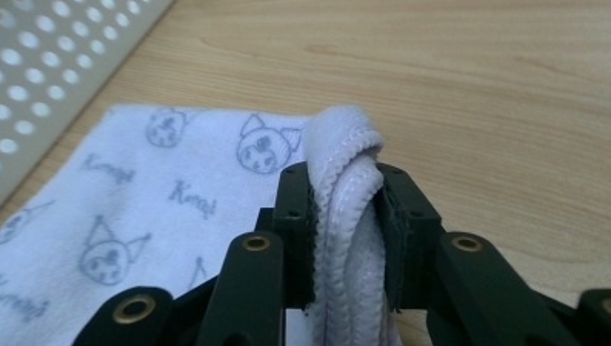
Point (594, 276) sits 10.8 centimetres from the camera.
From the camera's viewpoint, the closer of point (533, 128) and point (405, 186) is point (405, 186).
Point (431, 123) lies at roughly 15.6 centimetres from the camera.
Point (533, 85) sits 15.0 centimetres from the camera.
